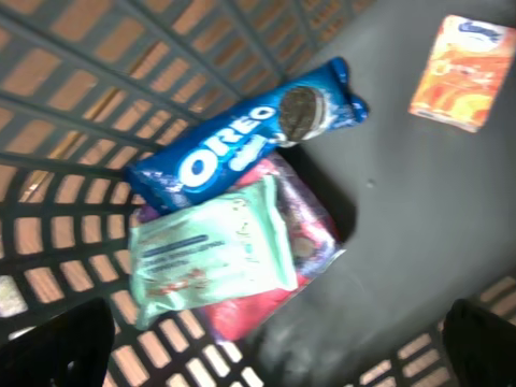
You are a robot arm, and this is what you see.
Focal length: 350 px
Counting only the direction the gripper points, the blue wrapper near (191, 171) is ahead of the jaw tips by 0.164 m.
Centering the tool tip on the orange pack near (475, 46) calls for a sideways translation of 0.147 m to the right.
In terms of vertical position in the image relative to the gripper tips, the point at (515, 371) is further down.
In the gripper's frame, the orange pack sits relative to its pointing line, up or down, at 0.057 m up.
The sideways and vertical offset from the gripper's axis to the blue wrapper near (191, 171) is 0.061 m to the left and 0.025 m down.
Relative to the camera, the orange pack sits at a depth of 0.256 m.
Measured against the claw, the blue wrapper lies left.
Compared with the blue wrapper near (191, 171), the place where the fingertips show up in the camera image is lower.
